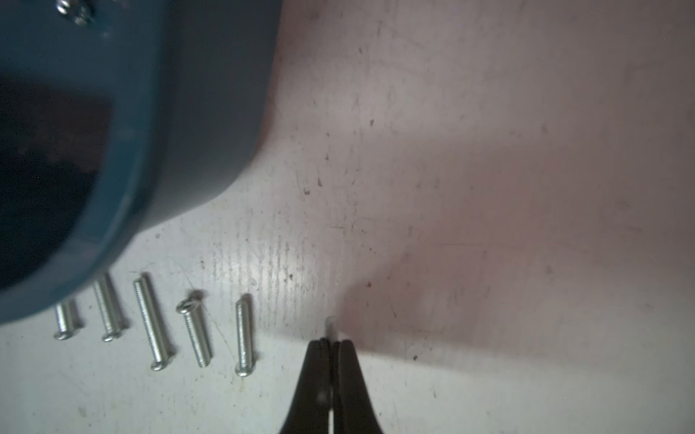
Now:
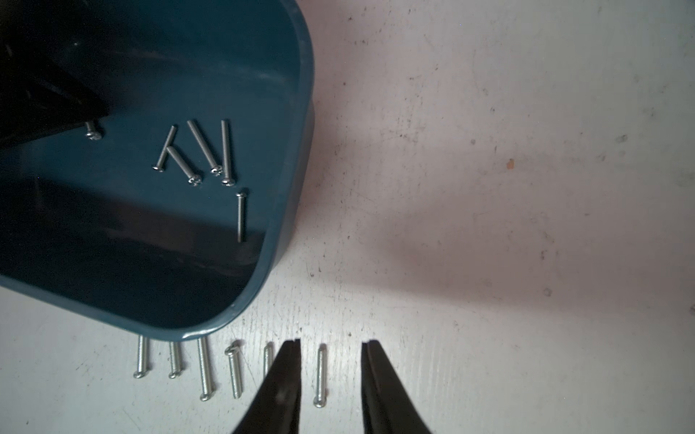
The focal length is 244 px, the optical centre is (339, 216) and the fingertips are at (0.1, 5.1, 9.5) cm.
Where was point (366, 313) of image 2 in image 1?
[397, 253]
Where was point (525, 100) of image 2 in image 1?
out of view
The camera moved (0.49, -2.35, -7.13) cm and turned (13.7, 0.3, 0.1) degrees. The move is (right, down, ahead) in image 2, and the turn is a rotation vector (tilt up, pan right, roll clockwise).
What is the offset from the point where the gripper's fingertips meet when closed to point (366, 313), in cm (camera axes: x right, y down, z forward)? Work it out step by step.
Same point in image 1: (397, 253)
Lens distortion: small
With the camera's turn undone = (397, 253) rotated by (-13.7, -0.3, -0.1) degrees = (400, 316)
Parallax in x = 400 - 366 = 34 px
Pixels from centre = 400 - 339 = 61 px
Depth = (focal length * move right - pixels from centre * move ahead) / parallax = (244 * 0.49 - 61 * (-7.13)) / 34 = (119.56 - (-434.93)) / 34 = 554.49 / 34 = 16.3 cm
Right of the camera ~ 1.8 cm
Down from the camera ~ 6.0 cm
Offset = (right, down, depth) - fingertips = (1.8, 6.0, 16.3) - (0.1, 5.1, 9.5) = (1.7, 0.9, 6.8) cm
Would closing now pinch that exact spot? no
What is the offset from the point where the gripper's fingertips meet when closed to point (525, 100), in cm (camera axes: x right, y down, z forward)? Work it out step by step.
Same point in image 1: out of view, so can't triangulate
Depth ~ 15.7 cm
Right of the camera ~ 12.0 cm
Down from the camera ~ -7.0 cm
Offset = (right, down, depth) - fingertips = (12.0, -7.0, 15.7) - (0.1, 5.1, 9.5) = (11.9, -12.1, 6.2) cm
Would closing now pinch that exact spot? no
